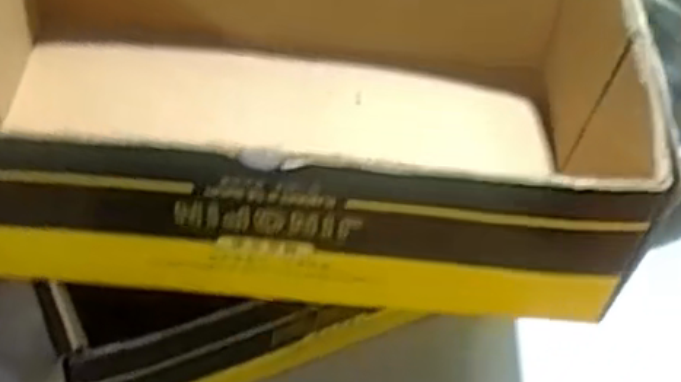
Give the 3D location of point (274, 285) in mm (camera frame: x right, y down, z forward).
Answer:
(-33, 47, 448)

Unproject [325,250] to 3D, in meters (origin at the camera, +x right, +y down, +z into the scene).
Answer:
(-0.007, 0.028, 0.430)

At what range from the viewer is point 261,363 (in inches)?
20.28

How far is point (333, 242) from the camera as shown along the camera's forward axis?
0.426 metres

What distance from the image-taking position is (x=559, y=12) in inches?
22.26

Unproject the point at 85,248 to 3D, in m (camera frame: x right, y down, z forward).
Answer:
(-0.127, 0.029, 0.443)

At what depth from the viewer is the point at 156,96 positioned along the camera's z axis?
1.780ft

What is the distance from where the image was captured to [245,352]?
0.502m

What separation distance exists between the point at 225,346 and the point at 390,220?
13.6 cm

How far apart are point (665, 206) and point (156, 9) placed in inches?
13.53

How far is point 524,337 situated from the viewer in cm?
61.7

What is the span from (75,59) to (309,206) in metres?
0.240

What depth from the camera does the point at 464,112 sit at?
22.29 inches

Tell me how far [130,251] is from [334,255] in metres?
0.101

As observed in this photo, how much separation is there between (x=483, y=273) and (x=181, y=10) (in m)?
0.275

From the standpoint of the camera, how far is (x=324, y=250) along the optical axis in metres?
0.432

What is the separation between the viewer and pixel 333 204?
40.5cm
